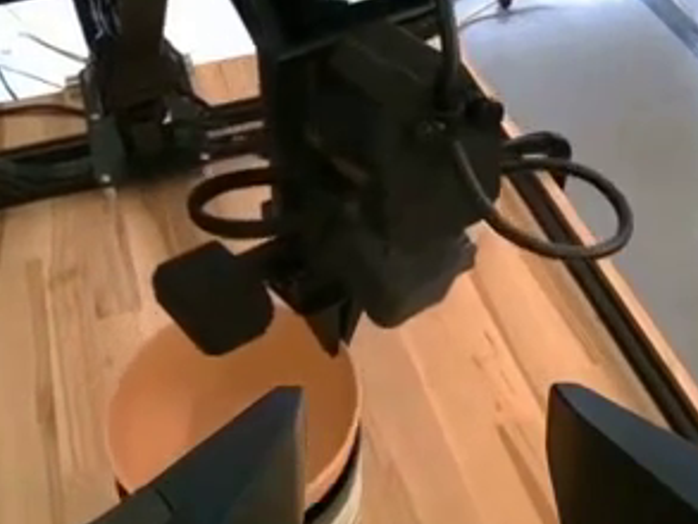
Question: Estimate the distance that separates point (77, 186) and point (384, 55). In centimetres, please. Round it.
Answer: 64 centimetres

Question: Which is nearest the camera out of point (384, 55) and point (103, 55)?
Answer: point (384, 55)

Question: Checking: how far is point (463, 241) from my camera right now (centimetres)? Round it.
Answer: 38 centimetres

Question: What distance separates point (117, 41) from the camera (centimetres)? Round it.
Answer: 69 centimetres

